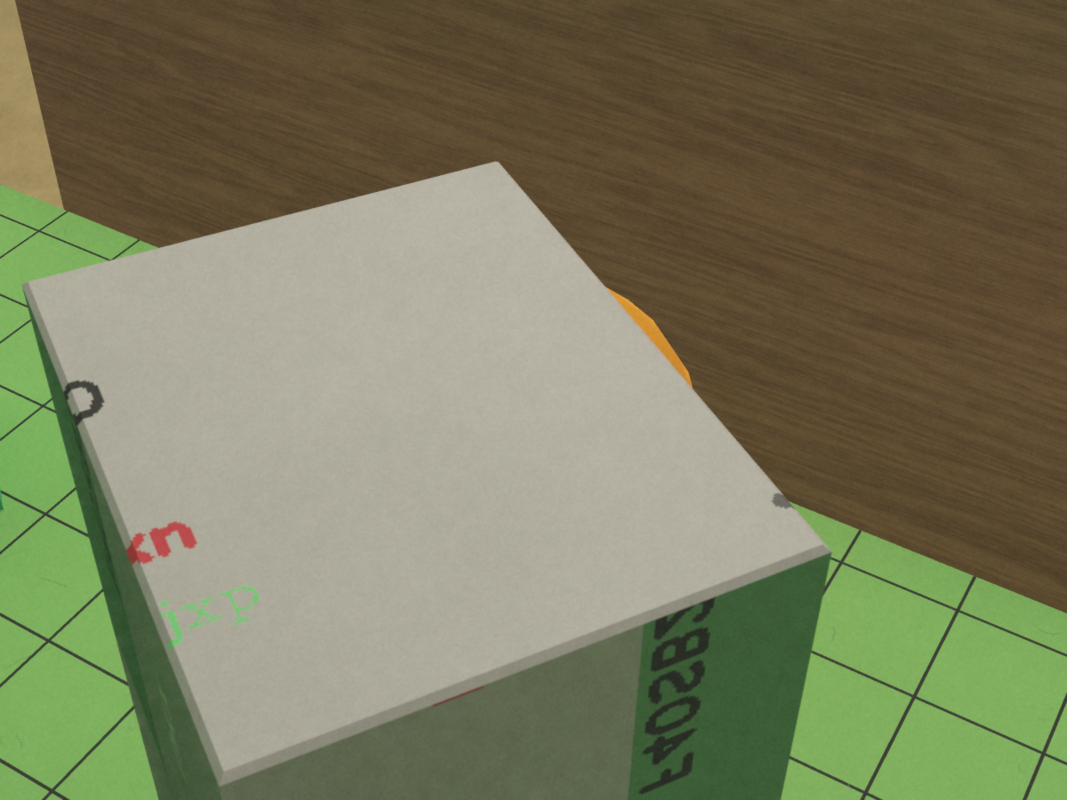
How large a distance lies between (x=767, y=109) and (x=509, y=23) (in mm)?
91

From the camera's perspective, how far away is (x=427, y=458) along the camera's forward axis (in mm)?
173

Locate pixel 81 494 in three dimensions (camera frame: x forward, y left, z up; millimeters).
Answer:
(213, 63, -13)

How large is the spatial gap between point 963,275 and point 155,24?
1.039 feet

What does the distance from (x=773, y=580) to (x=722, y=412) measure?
1.258 feet

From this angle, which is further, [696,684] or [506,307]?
[506,307]

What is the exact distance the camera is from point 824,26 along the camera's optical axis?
1.422 feet

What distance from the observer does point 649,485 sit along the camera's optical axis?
0.557 feet

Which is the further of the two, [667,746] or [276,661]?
[667,746]

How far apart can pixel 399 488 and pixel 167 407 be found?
3.1cm

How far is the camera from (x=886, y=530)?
21.04 inches

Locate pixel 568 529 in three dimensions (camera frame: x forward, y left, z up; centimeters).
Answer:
(16.5, -0.4, -1.4)

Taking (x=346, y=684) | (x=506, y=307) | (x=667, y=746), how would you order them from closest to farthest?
(x=346, y=684)
(x=667, y=746)
(x=506, y=307)

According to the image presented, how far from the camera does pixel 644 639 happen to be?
6.22 inches

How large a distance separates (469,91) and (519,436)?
35.9 cm

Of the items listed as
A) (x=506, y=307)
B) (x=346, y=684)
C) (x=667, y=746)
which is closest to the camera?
(x=346, y=684)

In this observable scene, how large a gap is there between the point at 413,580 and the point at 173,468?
0.032m

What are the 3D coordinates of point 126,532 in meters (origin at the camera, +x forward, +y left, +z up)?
(0.164, 0.044, -0.014)

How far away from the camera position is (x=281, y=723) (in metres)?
0.145

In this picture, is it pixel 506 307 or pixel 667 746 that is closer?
pixel 667 746

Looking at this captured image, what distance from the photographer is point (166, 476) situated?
17.0 cm

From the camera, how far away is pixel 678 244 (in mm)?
508

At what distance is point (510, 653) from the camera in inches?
5.99
